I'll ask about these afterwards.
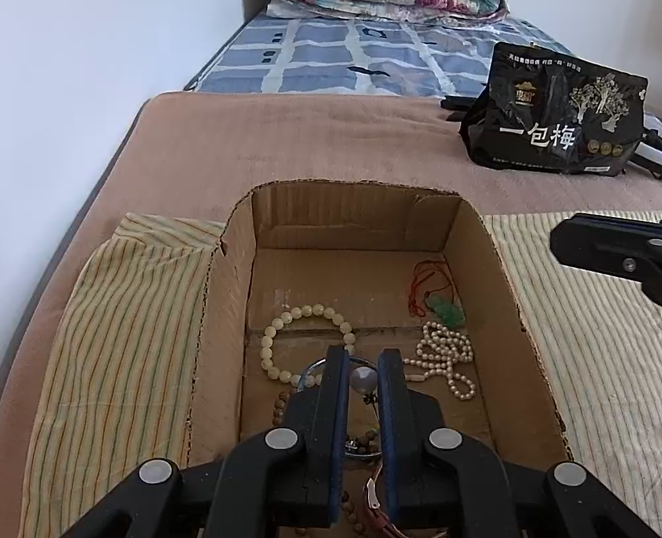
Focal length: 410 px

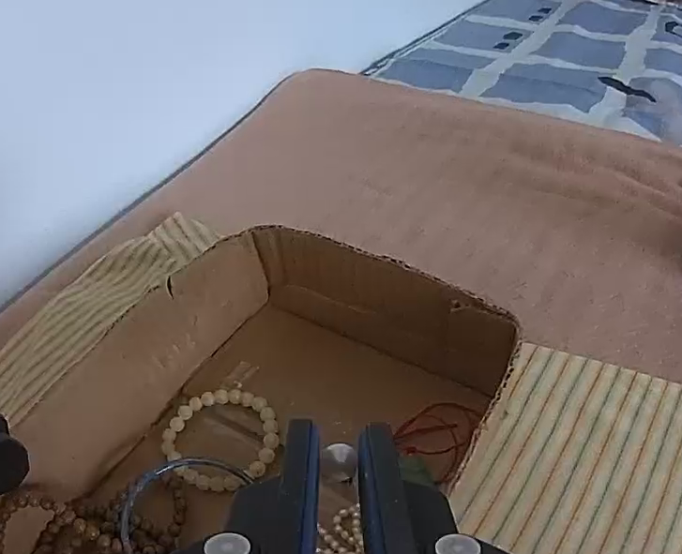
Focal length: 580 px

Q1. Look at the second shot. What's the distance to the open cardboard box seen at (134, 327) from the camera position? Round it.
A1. 28 cm

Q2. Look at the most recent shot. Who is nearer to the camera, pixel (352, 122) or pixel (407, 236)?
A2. pixel (407, 236)

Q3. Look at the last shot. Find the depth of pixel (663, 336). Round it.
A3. 30 cm

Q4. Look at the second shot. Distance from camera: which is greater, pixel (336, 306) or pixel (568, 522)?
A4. pixel (336, 306)

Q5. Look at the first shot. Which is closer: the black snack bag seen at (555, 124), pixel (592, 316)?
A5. pixel (592, 316)

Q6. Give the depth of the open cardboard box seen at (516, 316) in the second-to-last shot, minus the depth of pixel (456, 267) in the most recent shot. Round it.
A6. -15 cm

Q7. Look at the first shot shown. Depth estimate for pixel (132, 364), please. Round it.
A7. 25 cm

